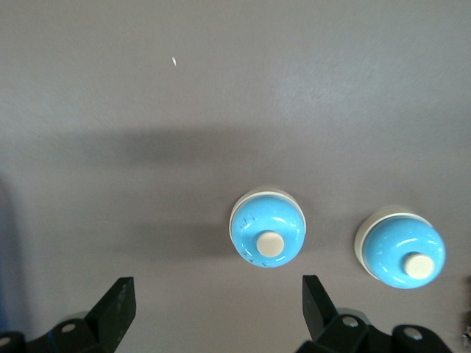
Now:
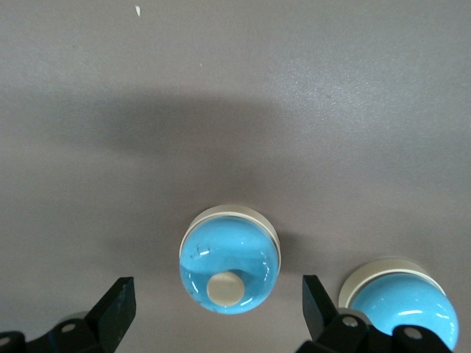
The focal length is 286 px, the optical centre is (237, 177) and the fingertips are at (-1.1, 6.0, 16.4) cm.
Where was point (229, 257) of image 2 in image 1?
[269, 222]
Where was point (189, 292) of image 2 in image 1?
[242, 254]
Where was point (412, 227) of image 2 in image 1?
[399, 181]
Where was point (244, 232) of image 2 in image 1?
[276, 204]
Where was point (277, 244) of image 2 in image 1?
[300, 210]
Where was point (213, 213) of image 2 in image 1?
[250, 195]
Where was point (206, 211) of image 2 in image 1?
[244, 195]
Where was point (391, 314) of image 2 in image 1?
[393, 245]
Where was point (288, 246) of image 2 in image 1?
[308, 213]
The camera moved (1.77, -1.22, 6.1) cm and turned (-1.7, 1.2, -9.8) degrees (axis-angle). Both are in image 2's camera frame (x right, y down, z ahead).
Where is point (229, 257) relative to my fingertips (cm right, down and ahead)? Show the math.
Same point in image 1: (269, 222)
Lens distortion: small
Corrected for the turn = (269, 222) rotated by (1.7, -1.2, 9.8) degrees = (256, 218)
Parallax in y = 218 − 257 = -39 px
Pixels from centre = 218 − 177 = 41 px
Depth = (focal length × move down − pixels from centre × move ahead) ÷ parallax = (286 × (-1.22) − 41 × 6.1) ÷ (-39) = (-348.92 − 250.1) ÷ (-39) = -599.02 ÷ (-39) = 15.4 cm
Right of the camera = (x − centre x) × depth ÷ focal length = (229 − 237) × 15.4 ÷ 286 = -0.4 cm
Down from the camera = (y − centre y) × depth ÷ focal length = (257 − 177) × 15.4 ÷ 286 = 4.3 cm
Offset = (right, down, depth) − fingertips = (-0.4, 4.3, 15.4) − (-1.1, 6.0, 16.4) = (0.7, -1.7, -1.0) cm
Would the fingertips close on that exact spot? maybe
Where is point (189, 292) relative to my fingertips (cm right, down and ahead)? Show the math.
Same point in image 1: (242, 254)
Lens distortion: small
Corrected for the turn = (242, 254) rotated by (1.7, -1.2, 9.8) degrees = (224, 244)
Parallax in y = 244 − 292 = -48 px
Pixels from centre = 244 − 177 = 67 px
Depth = (focal length × move down − pixels from centre × move ahead) ÷ parallax = (286 × (-1.22) − 67 × 6.1) ÷ (-48) = (-348.92 − 408.7) ÷ (-48) = -757.62 ÷ (-48) = 15.8 cm
Right of the camera = (x − centre x) × depth ÷ focal length = (189 − 237) × 15.8 ÷ 286 = -2.7 cm
Down from the camera = (y − centre y) × depth ÷ focal length = (292 − 177) × 15.8 ÷ 286 = 6.4 cm
Offset = (right, down, depth) − fingertips = (-2.7, 6.4, 15.8) − (-1.1, 6.0, 16.4) = (-1.6, 0.4, -0.6) cm
Would the fingertips close on that exact spot? yes
